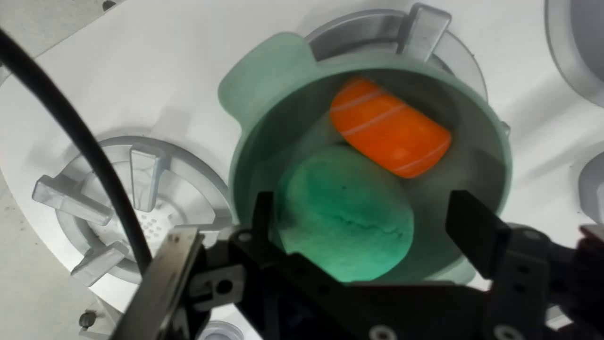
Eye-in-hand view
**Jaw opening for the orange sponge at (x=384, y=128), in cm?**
Close to 2.7 centimeters.

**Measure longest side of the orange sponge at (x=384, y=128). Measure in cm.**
My estimate is 5.3 centimeters.

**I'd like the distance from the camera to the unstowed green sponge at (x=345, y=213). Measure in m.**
Approximately 0.139 meters.

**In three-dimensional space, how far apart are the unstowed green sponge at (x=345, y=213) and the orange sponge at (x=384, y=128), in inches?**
The distance is about 1.6 inches.

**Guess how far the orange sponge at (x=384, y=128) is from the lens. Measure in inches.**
About 5.7 inches from the camera.

